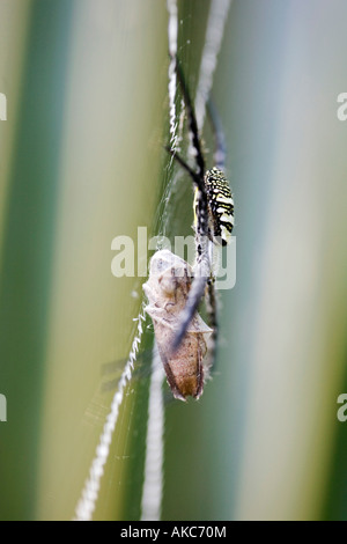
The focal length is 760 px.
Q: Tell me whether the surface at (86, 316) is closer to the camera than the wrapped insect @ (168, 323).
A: No
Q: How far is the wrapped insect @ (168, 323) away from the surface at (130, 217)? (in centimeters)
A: It's about 3.2 centimeters.
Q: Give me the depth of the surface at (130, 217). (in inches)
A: Depth: 5.9 inches.
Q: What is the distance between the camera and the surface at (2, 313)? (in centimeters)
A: Its depth is about 15.1 centimeters.
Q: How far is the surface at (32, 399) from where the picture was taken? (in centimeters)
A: Estimated at 15.3 centimeters.
